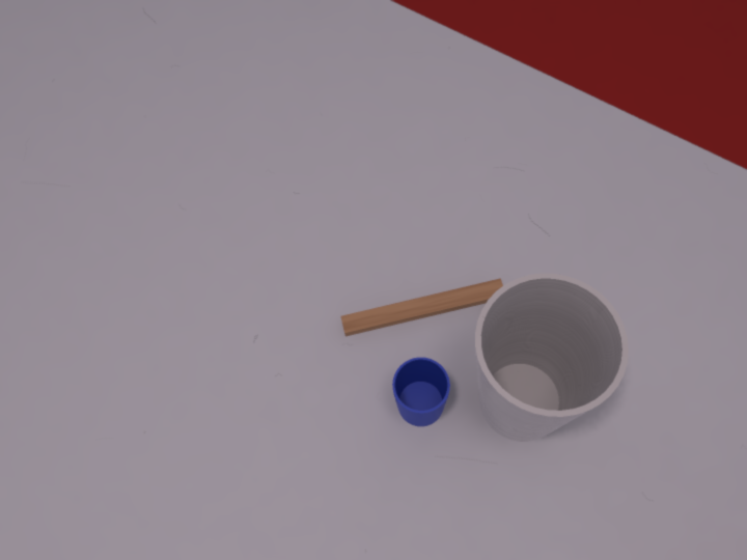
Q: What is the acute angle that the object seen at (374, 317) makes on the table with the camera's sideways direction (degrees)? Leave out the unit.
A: 13
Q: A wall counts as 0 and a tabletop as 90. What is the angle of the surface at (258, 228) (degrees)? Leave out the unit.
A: 90
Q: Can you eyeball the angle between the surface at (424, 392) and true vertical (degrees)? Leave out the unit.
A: 90
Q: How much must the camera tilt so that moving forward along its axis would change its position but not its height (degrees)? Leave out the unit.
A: 66
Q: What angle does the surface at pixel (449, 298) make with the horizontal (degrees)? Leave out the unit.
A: 0
